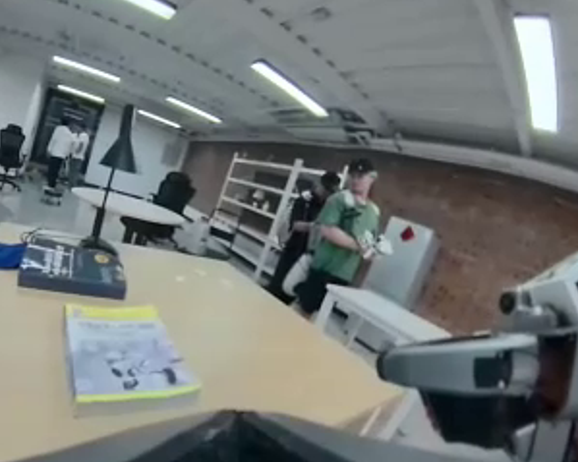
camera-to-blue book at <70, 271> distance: 0.54 m
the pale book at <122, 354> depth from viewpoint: 0.38 m
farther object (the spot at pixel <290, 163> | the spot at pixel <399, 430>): the spot at pixel <290, 163>
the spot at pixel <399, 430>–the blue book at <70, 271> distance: 2.24 m
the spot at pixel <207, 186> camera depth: 6.07 m
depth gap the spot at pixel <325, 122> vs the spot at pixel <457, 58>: 2.14 m
